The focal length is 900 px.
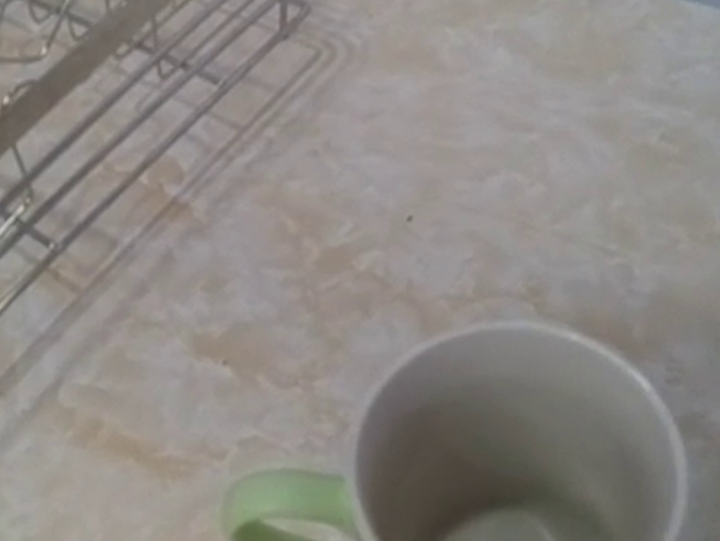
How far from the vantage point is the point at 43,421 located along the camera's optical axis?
0.337 m

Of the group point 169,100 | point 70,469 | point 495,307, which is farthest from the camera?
point 169,100

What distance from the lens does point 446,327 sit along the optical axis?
0.350 meters

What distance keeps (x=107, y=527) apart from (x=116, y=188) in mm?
161

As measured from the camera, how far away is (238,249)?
0.378 m

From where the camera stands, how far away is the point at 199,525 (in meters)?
0.310

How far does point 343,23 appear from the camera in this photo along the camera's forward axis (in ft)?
1.495

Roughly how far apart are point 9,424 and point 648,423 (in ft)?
0.792

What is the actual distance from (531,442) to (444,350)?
0.052 meters

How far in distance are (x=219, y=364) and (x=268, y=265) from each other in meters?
0.049

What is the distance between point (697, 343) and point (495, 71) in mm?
164

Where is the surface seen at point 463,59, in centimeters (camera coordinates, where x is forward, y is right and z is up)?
(43.5, 5.1, 10.2)

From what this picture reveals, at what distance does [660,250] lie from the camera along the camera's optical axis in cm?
36.4

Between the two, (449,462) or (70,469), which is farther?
(70,469)

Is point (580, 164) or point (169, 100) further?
point (169, 100)

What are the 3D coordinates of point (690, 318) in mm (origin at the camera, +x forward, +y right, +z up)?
(345, 129, -18)

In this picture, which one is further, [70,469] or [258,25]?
[258,25]

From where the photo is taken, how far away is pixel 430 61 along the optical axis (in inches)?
17.17

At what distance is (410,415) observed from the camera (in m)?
0.236

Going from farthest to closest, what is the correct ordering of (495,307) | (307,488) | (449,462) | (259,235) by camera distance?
(259,235) > (495,307) > (449,462) > (307,488)

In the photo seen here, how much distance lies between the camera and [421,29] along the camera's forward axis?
0.449 metres

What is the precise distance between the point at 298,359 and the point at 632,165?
0.170 m

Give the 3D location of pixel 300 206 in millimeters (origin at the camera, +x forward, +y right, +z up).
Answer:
(389, -25, 28)
